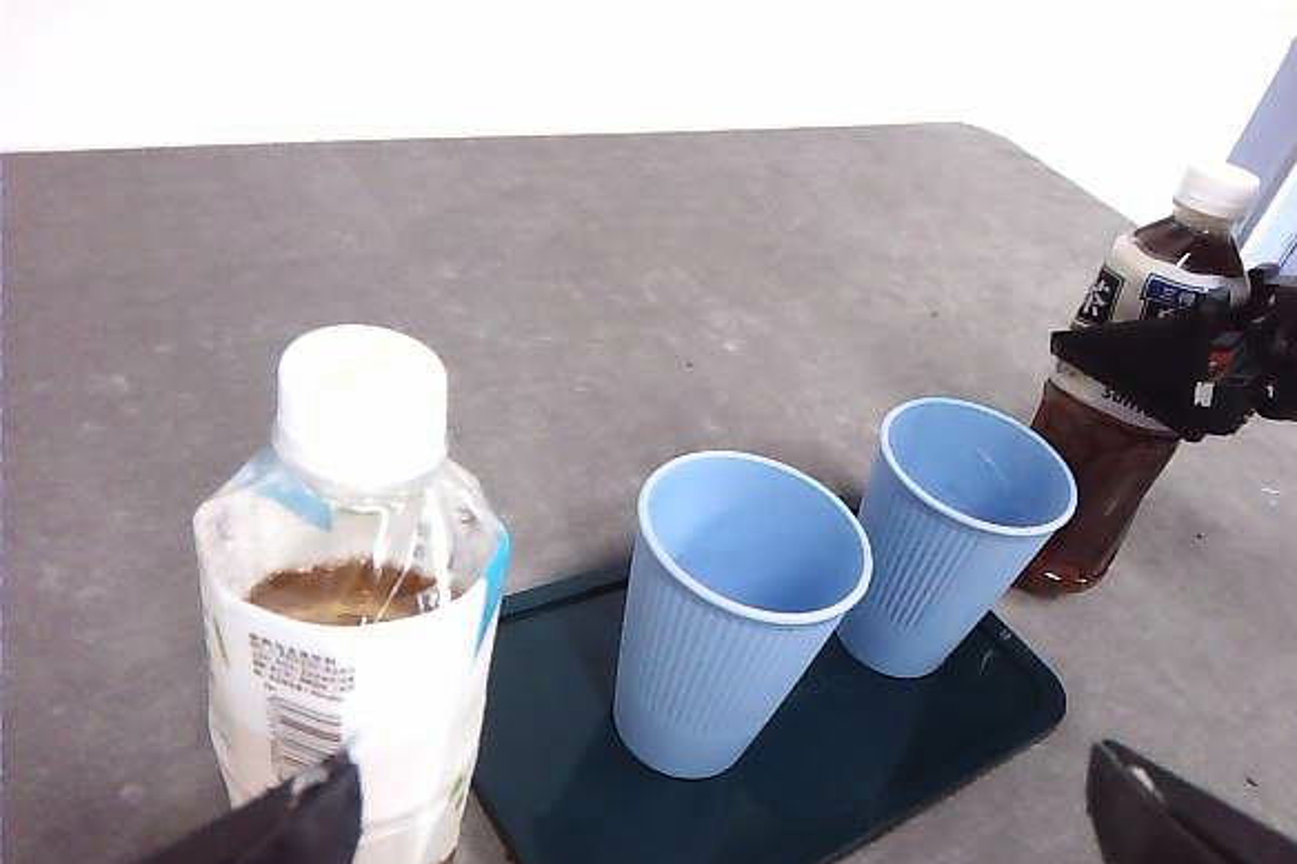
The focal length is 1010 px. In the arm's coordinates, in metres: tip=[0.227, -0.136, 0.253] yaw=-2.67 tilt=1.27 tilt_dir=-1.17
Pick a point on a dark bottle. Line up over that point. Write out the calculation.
Dark bottle: at (1162, 267)
Where the gripper would land: below the image
Offset right in the image ~ 0.196 m
Offset up in the image ~ 0.332 m
Image right, in the arm's axes = (cos(yaw), sin(yaw)) = (cos(-2.67), sin(-2.67)) = (-0.891, -0.454)
Image up, in the arm's axes = (-sin(yaw), cos(yaw)) = (0.454, -0.891)
Move = offset right * image right + offset up * image up = 0.196 * (-0.891, -0.454) + 0.332 * (0.454, -0.891) = (-0.024, -0.385) m
New position = tip + move = (0.227, -0.136) + (-0.024, -0.385) = (0.203, -0.521) m
Length of the move = sqrt((-0.024)**2 + (-0.385)**2) = 0.386 m
Lined up to begin with (within 0.02 m)? 0.386 >= 0.02, so no
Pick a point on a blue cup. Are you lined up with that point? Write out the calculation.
Blue cup: at (751, 565)
Where the gripper would land: below the image
Offset right in the image ~ 0.040 m
Offset up in the image ~ 0.224 m
Image right, in the arm's axes = (cos(yaw), sin(yaw)) = (cos(-2.67), sin(-2.67)) = (-0.891, -0.454)
Image up, in the arm's axes = (-sin(yaw), cos(yaw)) = (0.454, -0.891)
Move = offset right * image right + offset up * image up = 0.040 * (-0.891, -0.454) + 0.224 * (0.454, -0.891) = (0.066, -0.218) m
New position = tip + move = (0.227, -0.136) + (0.066, -0.218) = (0.293, -0.354) m
Length of the move = sqrt(0.066**2 + (-0.218)**2) = 0.228 m
Lined up (within 0.02 m)? 0.228 >= 0.02, so no
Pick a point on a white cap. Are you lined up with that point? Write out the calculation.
White cap: at (363, 389)
Where the gripper would land: below the image
Offset right in the image ~ -0.068 m
Offset up in the image ~ 0.084 m
Image right, in the arm's axes = (cos(yaw), sin(yaw)) = (cos(-2.67), sin(-2.67)) = (-0.891, -0.454)
Image up, in the arm's axes = (-sin(yaw), cos(yaw)) = (0.454, -0.891)
Move = offset right * image right + offset up * image up = -0.068 * (-0.891, -0.454) + 0.084 * (0.454, -0.891) = (0.099, -0.044) m
New position = tip + move = (0.227, -0.136) + (0.099, -0.044) = (0.326, -0.180) m
Length of the move = sqrt(0.099**2 + (-0.044)**2) = 0.108 m
Lined up (within 0.02 m)? 0.108 >= 0.02, so no
